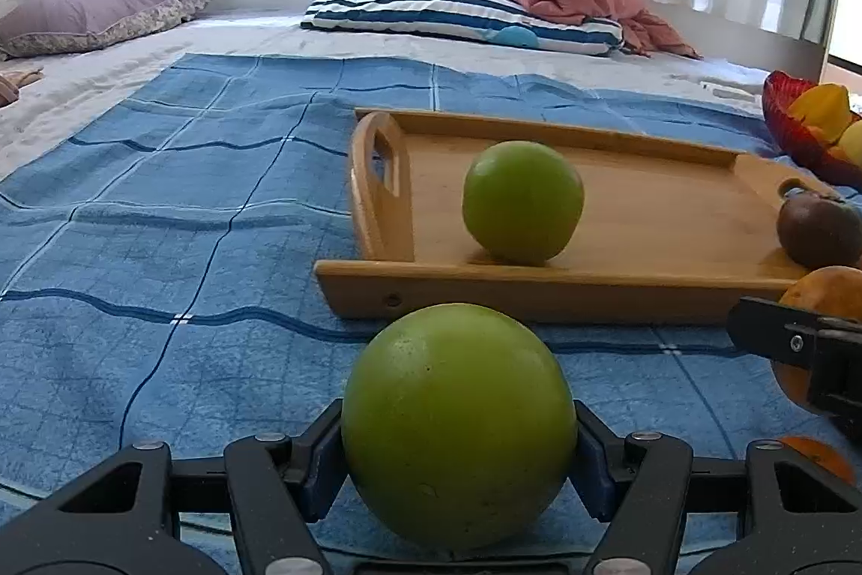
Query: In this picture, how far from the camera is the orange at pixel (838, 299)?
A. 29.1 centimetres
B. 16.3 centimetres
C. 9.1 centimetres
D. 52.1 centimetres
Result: B
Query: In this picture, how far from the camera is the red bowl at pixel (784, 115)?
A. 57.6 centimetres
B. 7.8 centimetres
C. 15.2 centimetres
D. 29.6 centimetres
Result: A
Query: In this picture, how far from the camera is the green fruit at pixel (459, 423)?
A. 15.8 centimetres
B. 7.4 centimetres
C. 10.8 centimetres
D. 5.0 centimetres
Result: C
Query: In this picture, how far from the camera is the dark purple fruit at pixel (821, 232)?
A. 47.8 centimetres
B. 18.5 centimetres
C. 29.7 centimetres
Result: C
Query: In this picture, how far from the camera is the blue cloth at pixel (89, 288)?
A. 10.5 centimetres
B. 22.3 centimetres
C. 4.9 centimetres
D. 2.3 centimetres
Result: B
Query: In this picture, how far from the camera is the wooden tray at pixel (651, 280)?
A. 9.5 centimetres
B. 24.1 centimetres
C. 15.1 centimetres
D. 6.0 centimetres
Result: B
